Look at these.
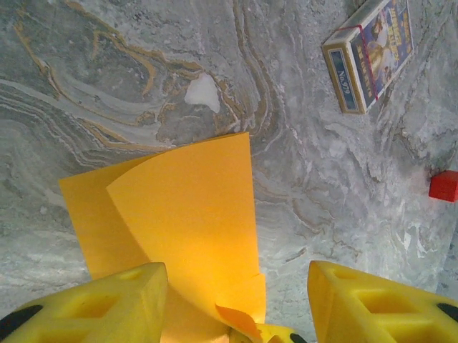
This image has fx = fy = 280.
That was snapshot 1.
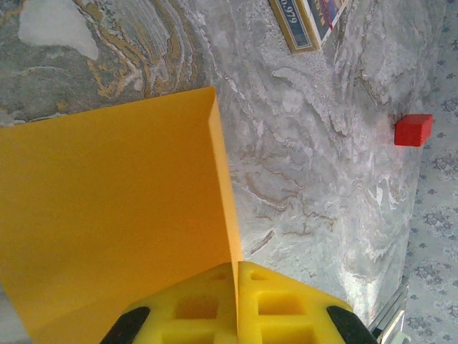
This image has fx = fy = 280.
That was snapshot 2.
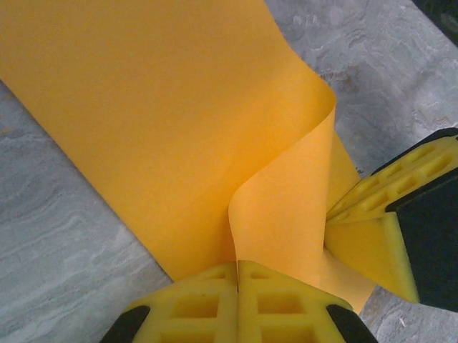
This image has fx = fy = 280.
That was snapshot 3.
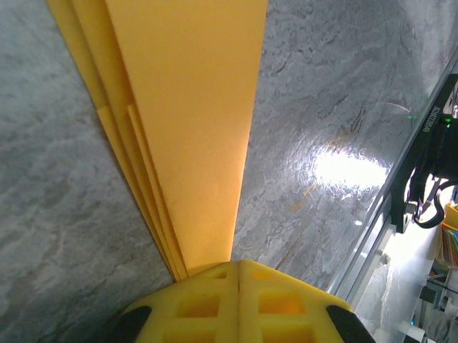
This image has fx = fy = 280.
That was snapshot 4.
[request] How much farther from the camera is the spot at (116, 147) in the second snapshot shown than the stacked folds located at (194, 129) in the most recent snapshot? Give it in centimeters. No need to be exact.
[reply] 3 cm
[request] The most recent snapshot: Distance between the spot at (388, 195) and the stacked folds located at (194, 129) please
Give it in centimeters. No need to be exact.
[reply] about 22 cm
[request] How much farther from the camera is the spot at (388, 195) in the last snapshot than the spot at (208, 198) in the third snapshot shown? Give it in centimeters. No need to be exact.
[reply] 13 cm
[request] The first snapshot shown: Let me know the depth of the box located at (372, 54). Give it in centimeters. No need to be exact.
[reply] about 20 cm
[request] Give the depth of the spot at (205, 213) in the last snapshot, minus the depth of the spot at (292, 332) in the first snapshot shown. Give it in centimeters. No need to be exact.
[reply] -11 cm
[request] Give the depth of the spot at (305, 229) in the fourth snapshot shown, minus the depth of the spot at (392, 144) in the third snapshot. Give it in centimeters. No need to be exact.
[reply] -3 cm
